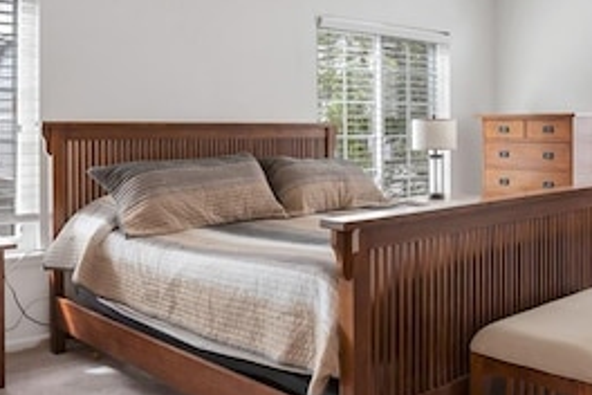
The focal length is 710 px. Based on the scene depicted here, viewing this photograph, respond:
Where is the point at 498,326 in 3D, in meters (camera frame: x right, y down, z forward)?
(0.71, 0.44, 2.48)

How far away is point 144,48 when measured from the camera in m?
4.27

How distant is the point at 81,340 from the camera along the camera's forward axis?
370 centimetres

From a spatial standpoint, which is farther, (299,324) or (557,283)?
(557,283)

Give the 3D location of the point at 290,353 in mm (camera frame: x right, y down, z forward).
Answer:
(-14, 500, 2376)

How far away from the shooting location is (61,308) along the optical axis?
152 inches

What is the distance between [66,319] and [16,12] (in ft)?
5.53

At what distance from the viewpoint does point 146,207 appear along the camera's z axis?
3438 millimetres

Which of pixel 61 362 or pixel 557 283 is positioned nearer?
pixel 557 283

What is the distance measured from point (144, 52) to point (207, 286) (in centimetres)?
204

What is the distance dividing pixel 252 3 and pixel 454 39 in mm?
2172

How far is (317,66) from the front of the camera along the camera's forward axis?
17.0ft

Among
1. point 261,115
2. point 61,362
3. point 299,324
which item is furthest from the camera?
point 261,115

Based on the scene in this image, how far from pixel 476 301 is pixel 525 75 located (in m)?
4.15

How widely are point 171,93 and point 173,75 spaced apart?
0.11m

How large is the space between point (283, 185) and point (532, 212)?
1.64 m

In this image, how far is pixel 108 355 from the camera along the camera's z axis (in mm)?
3749

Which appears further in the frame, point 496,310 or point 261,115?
point 261,115

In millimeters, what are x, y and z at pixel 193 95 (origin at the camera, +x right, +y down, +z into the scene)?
(-649, -665, 4518)

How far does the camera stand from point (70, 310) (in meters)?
3.79

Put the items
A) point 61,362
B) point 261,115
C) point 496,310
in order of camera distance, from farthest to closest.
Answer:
1. point 261,115
2. point 61,362
3. point 496,310

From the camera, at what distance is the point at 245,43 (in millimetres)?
4751

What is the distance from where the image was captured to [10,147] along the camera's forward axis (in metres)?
3.92
